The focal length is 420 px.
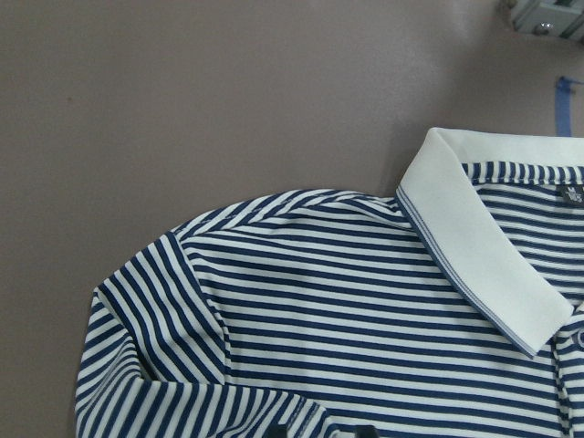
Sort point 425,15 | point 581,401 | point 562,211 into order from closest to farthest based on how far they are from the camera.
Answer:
point 581,401 < point 562,211 < point 425,15

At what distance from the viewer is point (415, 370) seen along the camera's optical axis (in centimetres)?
20.3

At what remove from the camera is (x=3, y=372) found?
7.17 inches

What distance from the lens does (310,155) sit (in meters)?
0.229

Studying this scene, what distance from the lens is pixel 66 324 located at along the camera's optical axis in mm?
191

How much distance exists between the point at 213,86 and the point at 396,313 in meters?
0.154

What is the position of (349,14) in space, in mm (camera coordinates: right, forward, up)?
(35, 257, 126)

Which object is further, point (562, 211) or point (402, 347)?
point (562, 211)

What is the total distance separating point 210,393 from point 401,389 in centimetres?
8.9

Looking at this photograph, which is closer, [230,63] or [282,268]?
[282,268]

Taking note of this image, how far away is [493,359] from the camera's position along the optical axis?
209 mm

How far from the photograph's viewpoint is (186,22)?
0.241m

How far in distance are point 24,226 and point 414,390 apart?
20.0cm

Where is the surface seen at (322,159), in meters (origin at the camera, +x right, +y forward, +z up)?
(0.016, 0.229, 0.034)

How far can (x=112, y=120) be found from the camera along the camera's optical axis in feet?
0.721

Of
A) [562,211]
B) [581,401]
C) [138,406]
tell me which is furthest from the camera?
[562,211]

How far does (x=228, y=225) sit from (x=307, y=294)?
51 millimetres

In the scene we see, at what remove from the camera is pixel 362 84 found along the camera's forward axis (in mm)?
245

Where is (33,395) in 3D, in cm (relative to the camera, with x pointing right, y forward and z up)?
(-11.1, 18.1, -7.5)

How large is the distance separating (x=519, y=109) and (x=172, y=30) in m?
0.209

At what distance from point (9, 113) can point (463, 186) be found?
0.768 feet

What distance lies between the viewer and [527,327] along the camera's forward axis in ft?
0.678

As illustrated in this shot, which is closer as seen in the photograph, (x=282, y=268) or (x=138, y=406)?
(x=138, y=406)
